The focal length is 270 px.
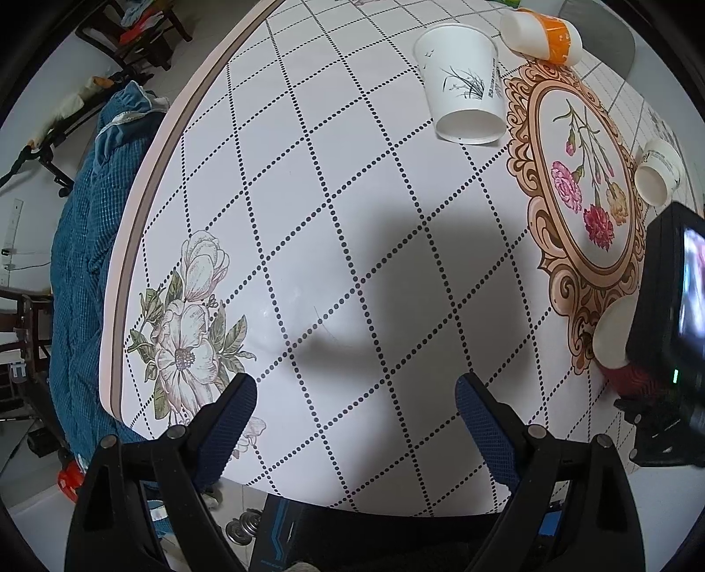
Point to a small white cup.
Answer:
(656, 175)

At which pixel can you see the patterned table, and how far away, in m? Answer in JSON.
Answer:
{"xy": [308, 198], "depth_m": 0.180}

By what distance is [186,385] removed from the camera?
182mm

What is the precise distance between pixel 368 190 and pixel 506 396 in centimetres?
18.2

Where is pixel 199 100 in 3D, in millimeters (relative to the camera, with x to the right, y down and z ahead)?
(-160, -206, 189)

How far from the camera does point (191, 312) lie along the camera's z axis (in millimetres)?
182

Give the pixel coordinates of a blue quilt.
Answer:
[83, 263]

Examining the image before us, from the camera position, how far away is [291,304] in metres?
0.179

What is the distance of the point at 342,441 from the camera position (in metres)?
0.175

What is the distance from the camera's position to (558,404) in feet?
0.548

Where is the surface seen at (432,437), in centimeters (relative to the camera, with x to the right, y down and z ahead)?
(5.6, 10.0, 17.2)

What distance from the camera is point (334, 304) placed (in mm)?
178

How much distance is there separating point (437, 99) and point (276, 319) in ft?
0.622

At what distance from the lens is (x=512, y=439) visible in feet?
0.209

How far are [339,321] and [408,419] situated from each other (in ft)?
0.276

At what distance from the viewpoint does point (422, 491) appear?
17.0 centimetres

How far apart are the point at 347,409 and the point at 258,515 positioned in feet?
3.918
